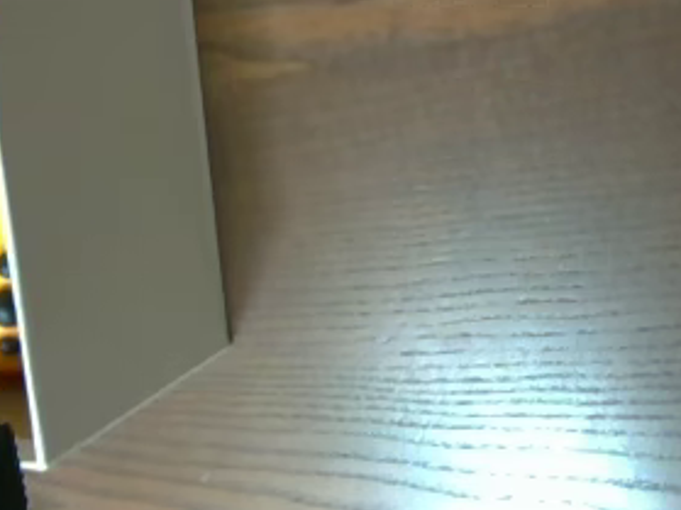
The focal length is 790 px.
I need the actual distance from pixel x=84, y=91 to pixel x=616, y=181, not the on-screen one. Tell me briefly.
17.2 centimetres or so.
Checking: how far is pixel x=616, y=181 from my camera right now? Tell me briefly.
About 25.2 centimetres.
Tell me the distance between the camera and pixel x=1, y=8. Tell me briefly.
Roughly 21.9 centimetres.
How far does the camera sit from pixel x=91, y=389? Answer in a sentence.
It's 25.5 centimetres away.
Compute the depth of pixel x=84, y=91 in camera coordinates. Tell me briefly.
Approximately 24.9 centimetres.
